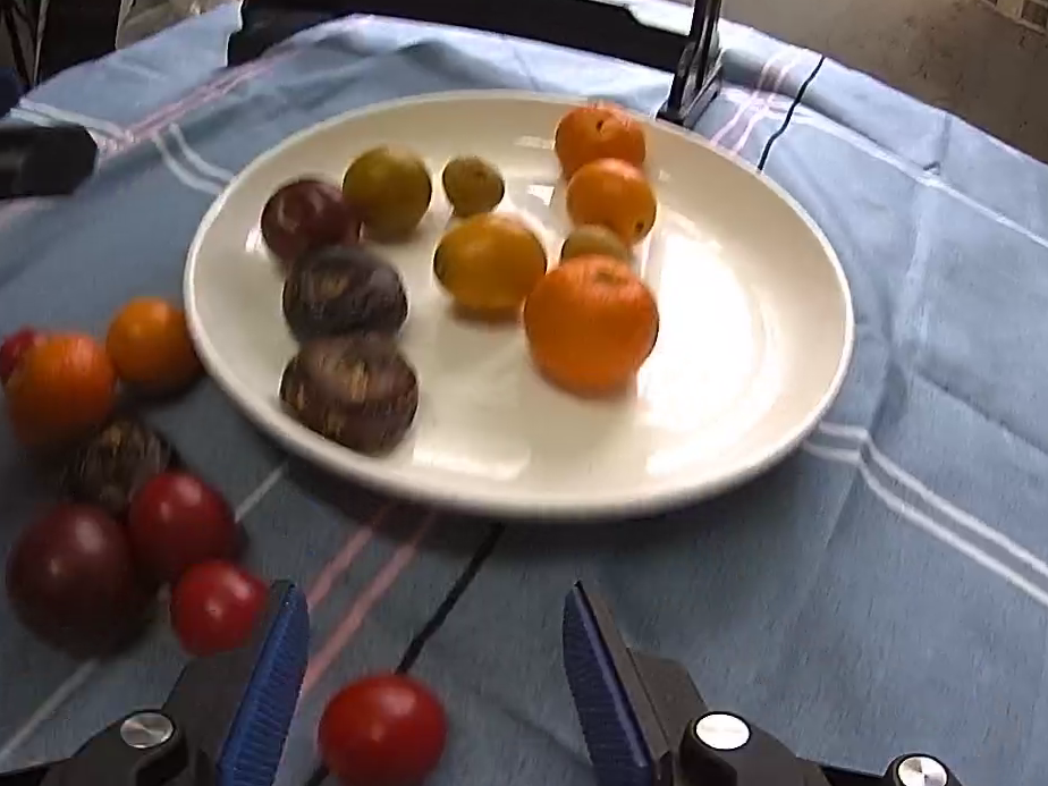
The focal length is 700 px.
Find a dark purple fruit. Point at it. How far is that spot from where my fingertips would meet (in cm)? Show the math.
Where the fingertips would meet: at (444, 614), depth ≈ 12.9 cm
Dark purple fruit: at (354, 389), depth ≈ 20.2 cm
Forward = object depth − fingertip depth = 20.2 − 12.9 = 7.3 cm
Right of the fingertips ≈ -2.6 cm
Down from the fingertips ≈ -4.6 cm
Straight-line distance = √(forward² + right² + down²) = √(7.3² + (-2.6)² + (-4.6)²) = 9.0 cm
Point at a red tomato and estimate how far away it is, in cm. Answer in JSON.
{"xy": [386, 721], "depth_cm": 14.5}
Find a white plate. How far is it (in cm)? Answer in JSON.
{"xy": [745, 369], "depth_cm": 23.8}
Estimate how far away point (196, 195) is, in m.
0.34
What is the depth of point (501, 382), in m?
0.24
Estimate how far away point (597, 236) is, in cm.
25.6
